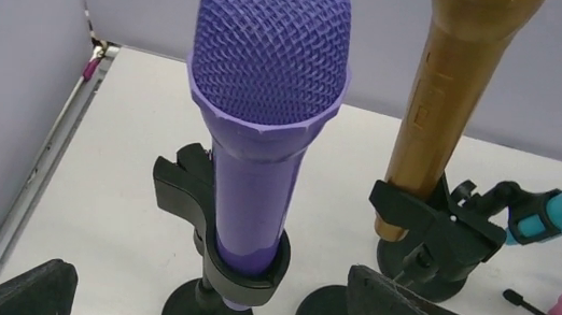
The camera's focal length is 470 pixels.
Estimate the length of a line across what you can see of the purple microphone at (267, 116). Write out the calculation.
Actual size ≈ 3.9 cm
Edge pixels: (202, 116), (334, 116)
Size in pixels = 334 − 202 = 132 px
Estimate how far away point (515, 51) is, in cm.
55.6
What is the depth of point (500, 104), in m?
0.634
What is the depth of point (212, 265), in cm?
25.4
